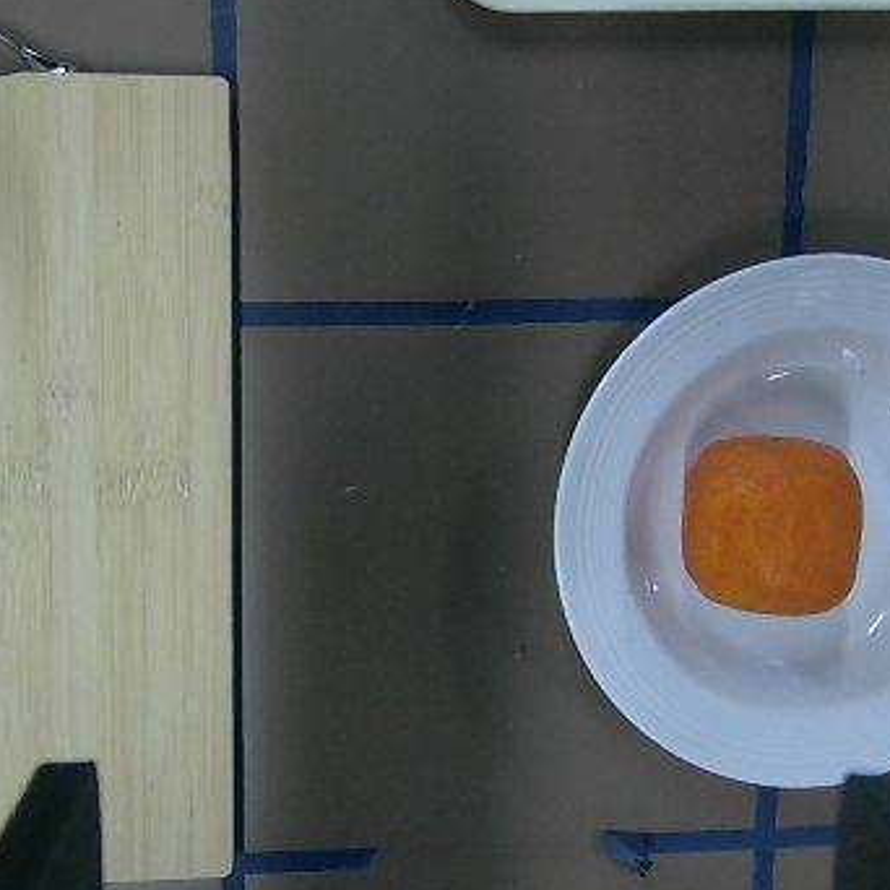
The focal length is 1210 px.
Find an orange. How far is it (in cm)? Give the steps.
Position in the image: (774, 503)
Endpoints: (682, 519), (859, 530)
Apparent size = √((859 − 682)² + (530 − 519)²) = 177 px
Real size ≈ 6.6 cm
Depth = focal length × real size / apparent size = 1210 × 6.6 / 177 = 45.1 cm
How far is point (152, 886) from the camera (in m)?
0.515
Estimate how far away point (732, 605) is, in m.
0.490
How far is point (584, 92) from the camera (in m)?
0.498
